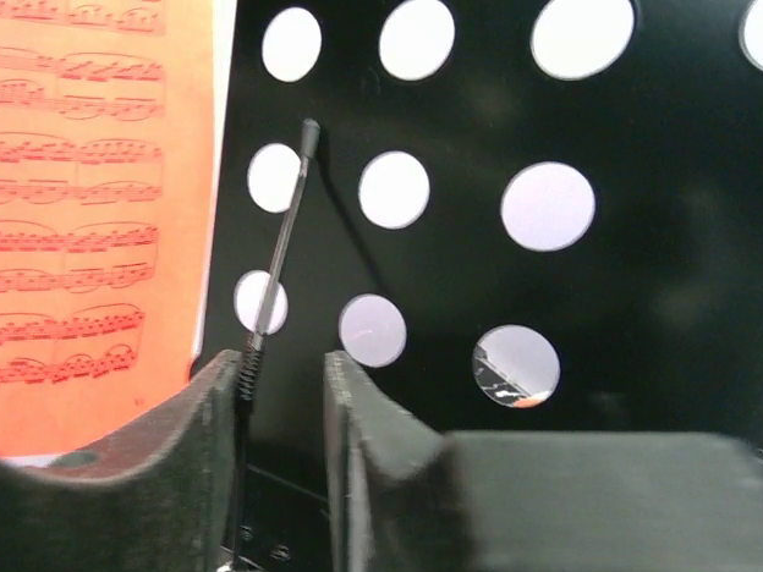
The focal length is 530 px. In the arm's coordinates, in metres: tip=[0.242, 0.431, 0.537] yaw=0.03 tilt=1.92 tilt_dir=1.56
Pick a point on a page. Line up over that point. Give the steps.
Page: at (0, 139)
Going straight down, the gripper lands at: (304, 499)
Gap right in the picture ≈ -0.130 m
Gap up in the picture ≈ 0.134 m
Picture right, in the arm's axes = (cos(yaw), sin(yaw)) = (cos(0.03), sin(0.03)) = (1.000, 0.030)
Picture up, in the arm's axes = (-sin(yaw), cos(yaw)) = (-0.030, 1.000)
Move = gap right × picture right + gap up × picture up = -0.130 × (1.000, 0.030) + 0.134 × (-0.030, 1.000) = (-0.134, 0.130) m
Goal = tip + move = (0.242, 0.431) + (-0.134, 0.130) = (0.108, 0.561) m
Distance to move = √((-0.134)² + 0.130²) = 0.187 m
Lined up to begin with (within 0.02 m)? 0.187 ≥ 0.02, so no
